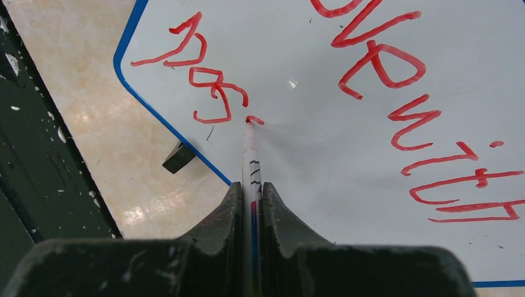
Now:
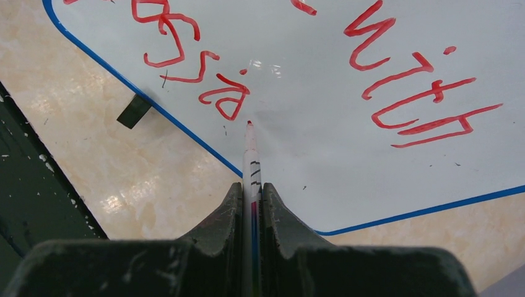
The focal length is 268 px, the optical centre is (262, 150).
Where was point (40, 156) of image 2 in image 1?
[90, 192]
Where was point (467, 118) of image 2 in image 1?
[512, 206]
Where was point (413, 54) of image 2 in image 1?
[458, 143]
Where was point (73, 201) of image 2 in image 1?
[113, 236]
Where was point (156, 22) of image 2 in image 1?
[209, 88]
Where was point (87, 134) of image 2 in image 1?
[133, 174]
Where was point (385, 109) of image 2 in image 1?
[424, 186]
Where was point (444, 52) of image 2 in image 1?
[491, 145]
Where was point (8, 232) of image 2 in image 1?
hidden
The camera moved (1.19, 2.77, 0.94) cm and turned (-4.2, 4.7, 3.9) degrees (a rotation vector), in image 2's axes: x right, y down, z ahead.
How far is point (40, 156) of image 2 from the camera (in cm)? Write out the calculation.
Same point in image 1: (90, 192)
Lens distortion: small
Without the rotation = (90, 192) rotated by (4.2, -4.7, -3.9) degrees = (62, 187)
Disparity in y = 187 - 156 = 31 px
Pixels from centre = 187 - 150 = 37 px
Depth = (focal length · move down - pixels from centre · move ahead) / disparity = (268 · 2.77 - 37 · 0.94) / 31 = (742.36 - 34.78) / 31 = 707.58 / 31 = 22.8 cm
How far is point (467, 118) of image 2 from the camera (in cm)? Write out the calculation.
Same point in image 1: (512, 206)
Lens distortion: small
Without the rotation = (512, 206) rotated by (4.2, -4.7, -3.9) degrees = (474, 168)
Disparity in y = 168 - 118 = 50 px
Pixels from centre = 168 - 150 = 18 px
Depth = (focal length · move down - pixels from centre · move ahead) / disparity = (268 · 2.77 - 18 · 0.94) / 50 = (742.36 - 16.92) / 50 = 725.44 / 50 = 14.5 cm
